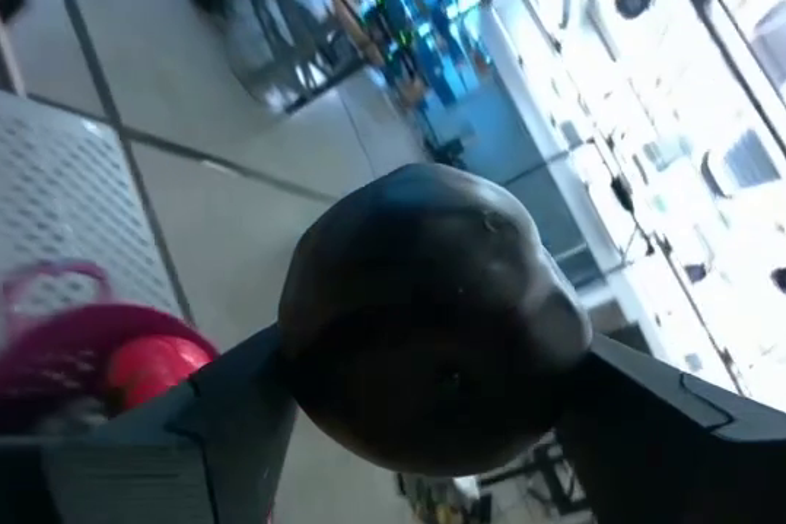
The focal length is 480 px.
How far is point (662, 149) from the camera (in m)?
4.13
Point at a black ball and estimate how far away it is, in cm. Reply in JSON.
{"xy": [435, 321], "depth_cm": 7.7}
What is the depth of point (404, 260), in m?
0.08
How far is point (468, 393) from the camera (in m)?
0.08
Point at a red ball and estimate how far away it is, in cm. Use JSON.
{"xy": [156, 359], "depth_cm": 21.9}
